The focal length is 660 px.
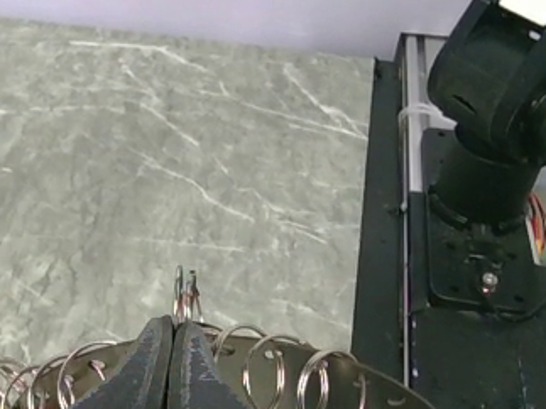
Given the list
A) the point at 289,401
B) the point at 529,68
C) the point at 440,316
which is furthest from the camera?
the point at 440,316

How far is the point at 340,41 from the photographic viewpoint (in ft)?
2.443

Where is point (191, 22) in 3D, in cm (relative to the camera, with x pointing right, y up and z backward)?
(-9.2, 20.2, -75.0)

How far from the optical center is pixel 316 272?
0.449 m

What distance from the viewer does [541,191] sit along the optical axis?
0.541 metres

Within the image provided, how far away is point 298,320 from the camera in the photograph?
1.363 ft

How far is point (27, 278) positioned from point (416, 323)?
252 mm

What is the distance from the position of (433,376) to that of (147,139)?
302 millimetres

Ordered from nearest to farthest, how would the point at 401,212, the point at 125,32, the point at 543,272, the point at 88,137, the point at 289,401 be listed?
the point at 289,401 < the point at 543,272 < the point at 401,212 < the point at 88,137 < the point at 125,32

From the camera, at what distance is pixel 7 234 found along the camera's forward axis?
0.452 meters

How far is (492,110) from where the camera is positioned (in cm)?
40.4

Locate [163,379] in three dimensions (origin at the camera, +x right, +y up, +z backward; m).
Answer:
(-0.018, -0.029, -0.105)

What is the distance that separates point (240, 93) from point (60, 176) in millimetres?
195

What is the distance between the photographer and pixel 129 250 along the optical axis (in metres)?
0.450

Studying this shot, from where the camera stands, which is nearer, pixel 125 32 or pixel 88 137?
pixel 88 137

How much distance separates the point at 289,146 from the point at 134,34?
249mm

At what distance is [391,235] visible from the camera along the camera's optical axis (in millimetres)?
492

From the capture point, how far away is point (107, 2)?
0.746 metres

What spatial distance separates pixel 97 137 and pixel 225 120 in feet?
0.369

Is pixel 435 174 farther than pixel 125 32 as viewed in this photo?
No

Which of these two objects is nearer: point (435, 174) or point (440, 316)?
point (440, 316)

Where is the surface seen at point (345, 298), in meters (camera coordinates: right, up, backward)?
(0.047, -0.061, -0.434)

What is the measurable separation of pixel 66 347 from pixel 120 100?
28.2cm
